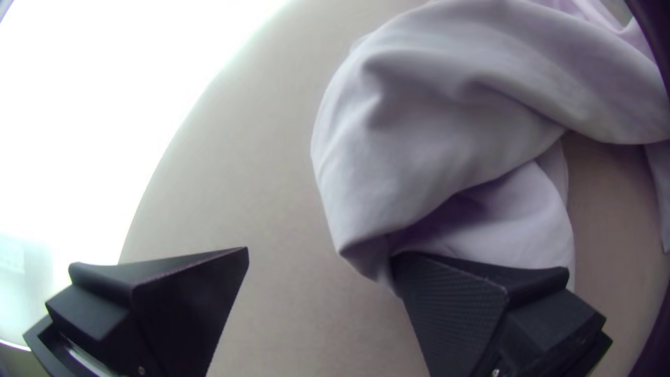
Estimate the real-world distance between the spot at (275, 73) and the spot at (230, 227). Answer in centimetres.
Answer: Roughly 16.0 centimetres.
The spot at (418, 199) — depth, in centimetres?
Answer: Roughly 7.2 centimetres.
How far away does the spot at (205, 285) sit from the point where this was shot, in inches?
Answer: Roughly 2.8 inches.
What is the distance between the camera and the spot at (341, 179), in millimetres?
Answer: Roughly 86 millimetres.
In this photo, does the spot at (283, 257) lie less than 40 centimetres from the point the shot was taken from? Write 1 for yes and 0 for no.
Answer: 1
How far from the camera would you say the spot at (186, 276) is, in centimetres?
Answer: Roughly 6.1 centimetres.
